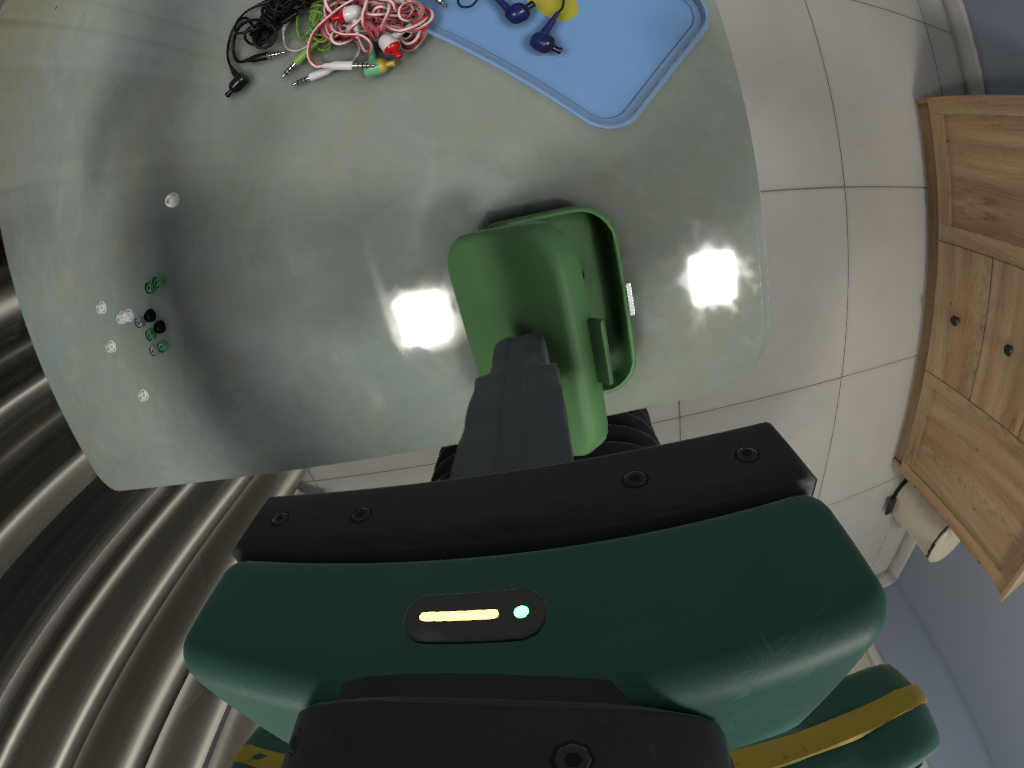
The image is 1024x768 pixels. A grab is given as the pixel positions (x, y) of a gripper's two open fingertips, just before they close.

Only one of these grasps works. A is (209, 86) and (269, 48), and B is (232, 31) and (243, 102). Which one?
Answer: B

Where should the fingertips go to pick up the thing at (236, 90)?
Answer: [[231, 116], [246, 16]]

